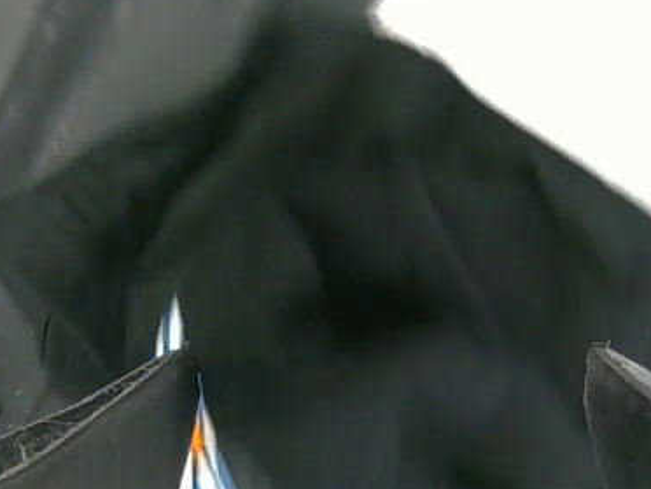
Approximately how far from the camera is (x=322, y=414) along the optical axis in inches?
10.85

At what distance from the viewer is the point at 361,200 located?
266mm

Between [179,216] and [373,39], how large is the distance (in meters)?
0.102

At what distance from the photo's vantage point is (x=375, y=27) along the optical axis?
24.3 cm

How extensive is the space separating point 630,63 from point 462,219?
87 mm

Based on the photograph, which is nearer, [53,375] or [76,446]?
[76,446]

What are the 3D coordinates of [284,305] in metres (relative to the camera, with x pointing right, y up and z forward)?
(-0.016, -0.024, 0.274)

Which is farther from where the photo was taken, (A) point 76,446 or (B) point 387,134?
(B) point 387,134

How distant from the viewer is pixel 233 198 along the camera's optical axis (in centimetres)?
27.0

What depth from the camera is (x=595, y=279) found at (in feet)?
0.890

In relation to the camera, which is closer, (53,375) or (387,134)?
(387,134)

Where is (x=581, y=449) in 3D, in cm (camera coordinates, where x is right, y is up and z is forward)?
(11.7, -9.3, 29.8)

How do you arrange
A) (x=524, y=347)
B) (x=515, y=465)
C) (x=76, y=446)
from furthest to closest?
(x=515, y=465), (x=524, y=347), (x=76, y=446)

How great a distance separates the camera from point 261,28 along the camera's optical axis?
24.0 centimetres

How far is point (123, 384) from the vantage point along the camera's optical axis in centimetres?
12.6

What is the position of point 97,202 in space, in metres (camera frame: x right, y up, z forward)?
(-0.085, 0.016, 0.268)

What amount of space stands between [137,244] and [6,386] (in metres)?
0.093

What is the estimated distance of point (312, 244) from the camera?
273 mm

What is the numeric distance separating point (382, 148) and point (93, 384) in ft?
0.560

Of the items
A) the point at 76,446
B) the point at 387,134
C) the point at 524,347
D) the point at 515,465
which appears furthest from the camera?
the point at 515,465

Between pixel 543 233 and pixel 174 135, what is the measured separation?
14.7 centimetres

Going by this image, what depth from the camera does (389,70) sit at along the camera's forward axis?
24.9 cm

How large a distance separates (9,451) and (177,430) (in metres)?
0.046
